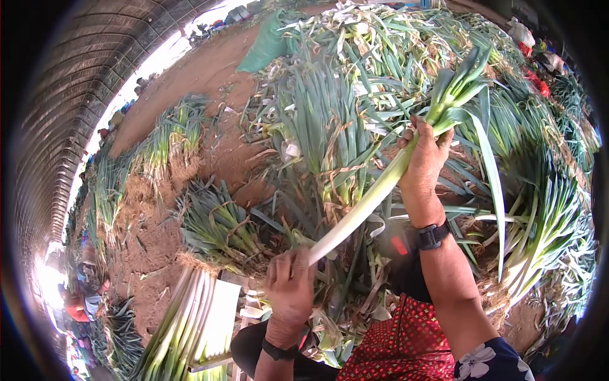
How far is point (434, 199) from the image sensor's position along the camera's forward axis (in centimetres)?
23.7

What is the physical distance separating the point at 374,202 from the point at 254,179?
94.9cm

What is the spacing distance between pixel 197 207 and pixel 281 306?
919 millimetres

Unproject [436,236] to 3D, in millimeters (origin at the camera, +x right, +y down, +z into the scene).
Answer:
(182, 57, 233)

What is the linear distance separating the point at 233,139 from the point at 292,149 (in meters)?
0.663

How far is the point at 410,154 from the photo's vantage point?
0.267 meters

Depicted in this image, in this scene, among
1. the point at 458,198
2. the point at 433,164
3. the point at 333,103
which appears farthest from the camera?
the point at 333,103

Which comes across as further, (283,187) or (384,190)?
(283,187)

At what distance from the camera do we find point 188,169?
130.0 centimetres

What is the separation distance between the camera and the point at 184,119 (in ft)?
4.927

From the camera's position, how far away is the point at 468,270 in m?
0.219

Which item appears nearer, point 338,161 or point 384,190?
point 384,190

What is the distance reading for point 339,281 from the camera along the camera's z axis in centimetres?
71.6

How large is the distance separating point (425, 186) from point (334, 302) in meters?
0.597

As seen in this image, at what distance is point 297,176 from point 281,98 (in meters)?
0.561

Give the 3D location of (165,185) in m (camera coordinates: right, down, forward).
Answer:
(-1.219, -0.098, 1.303)

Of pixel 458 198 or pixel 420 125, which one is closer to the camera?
pixel 420 125

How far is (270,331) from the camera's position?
0.274 meters

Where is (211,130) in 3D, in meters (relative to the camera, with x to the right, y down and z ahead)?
(-0.920, -0.615, 1.572)

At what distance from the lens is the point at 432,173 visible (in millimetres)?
234

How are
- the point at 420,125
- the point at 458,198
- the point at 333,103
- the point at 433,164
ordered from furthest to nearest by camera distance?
the point at 333,103 → the point at 458,198 → the point at 420,125 → the point at 433,164

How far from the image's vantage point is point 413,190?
0.252 meters

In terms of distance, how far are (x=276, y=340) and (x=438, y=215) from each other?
326mm
